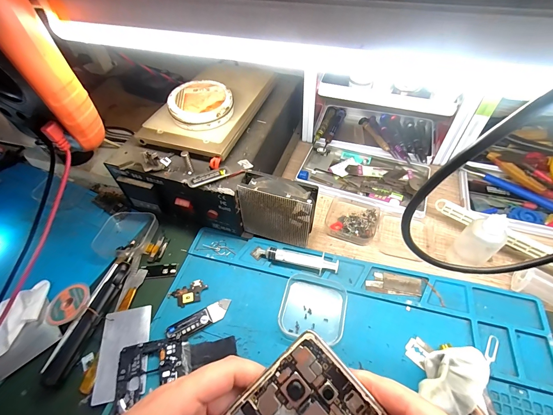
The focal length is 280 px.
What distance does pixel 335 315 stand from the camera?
0.283m

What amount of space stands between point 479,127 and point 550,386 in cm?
28.1

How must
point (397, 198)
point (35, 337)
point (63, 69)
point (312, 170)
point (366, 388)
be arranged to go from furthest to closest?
1. point (312, 170)
2. point (397, 198)
3. point (35, 337)
4. point (63, 69)
5. point (366, 388)

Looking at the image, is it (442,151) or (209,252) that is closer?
(209,252)

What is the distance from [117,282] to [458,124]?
457 millimetres

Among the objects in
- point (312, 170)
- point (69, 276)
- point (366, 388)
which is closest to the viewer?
point (366, 388)

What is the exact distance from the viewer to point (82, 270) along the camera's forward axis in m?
0.325

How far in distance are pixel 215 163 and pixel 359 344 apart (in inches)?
9.21

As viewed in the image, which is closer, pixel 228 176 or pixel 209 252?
pixel 228 176

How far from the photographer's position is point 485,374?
0.771 feet

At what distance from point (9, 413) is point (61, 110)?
266mm

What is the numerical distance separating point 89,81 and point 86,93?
37.9 centimetres

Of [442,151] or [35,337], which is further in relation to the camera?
[442,151]

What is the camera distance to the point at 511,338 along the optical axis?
26.2cm

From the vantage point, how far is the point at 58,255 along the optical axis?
0.341m

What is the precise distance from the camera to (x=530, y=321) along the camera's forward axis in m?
0.271

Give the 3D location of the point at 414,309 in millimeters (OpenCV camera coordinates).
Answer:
(141, 104, 284)

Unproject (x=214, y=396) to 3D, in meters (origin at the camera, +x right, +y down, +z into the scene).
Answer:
(-0.040, 0.124, 0.182)

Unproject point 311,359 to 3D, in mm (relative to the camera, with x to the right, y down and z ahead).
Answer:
(24, 103, 189)

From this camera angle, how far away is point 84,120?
0.780ft

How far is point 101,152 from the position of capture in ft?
1.420

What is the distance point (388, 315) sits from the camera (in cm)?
28.3

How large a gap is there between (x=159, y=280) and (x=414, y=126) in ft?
1.498
